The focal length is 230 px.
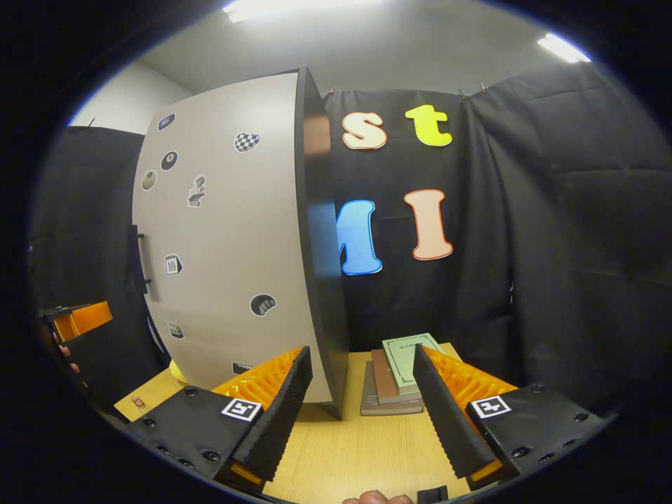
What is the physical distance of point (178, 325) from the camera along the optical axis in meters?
0.35

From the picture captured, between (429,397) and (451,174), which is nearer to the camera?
(429,397)

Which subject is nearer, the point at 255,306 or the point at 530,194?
the point at 255,306

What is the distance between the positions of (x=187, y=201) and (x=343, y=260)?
1.928 feet

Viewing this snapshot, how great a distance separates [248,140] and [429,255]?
753 mm

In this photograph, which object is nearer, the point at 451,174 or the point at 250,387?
the point at 250,387

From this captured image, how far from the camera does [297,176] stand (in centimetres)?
31.7

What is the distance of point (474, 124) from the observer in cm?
74.5

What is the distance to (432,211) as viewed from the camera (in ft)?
2.66

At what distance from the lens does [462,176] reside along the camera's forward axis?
79.3 cm

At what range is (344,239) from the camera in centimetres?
81.6

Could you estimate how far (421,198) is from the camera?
2.680 feet

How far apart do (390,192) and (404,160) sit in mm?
182

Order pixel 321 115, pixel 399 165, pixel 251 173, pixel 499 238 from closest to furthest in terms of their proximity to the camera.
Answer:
pixel 251 173
pixel 321 115
pixel 499 238
pixel 399 165

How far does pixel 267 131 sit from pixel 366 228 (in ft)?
1.86

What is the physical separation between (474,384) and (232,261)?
0.35 meters

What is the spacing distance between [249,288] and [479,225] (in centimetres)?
85.1

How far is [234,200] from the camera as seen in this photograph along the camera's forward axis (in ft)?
1.06

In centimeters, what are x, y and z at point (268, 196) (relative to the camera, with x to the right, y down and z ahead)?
(-10.4, -9.5, 31.9)

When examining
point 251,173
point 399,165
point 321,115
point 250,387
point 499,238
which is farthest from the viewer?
point 399,165

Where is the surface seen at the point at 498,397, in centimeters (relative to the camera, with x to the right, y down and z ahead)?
(6.6, 7.0, 5.5)

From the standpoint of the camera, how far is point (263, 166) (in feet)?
1.03

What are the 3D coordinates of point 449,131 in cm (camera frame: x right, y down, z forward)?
(50.6, -65.0, 80.3)
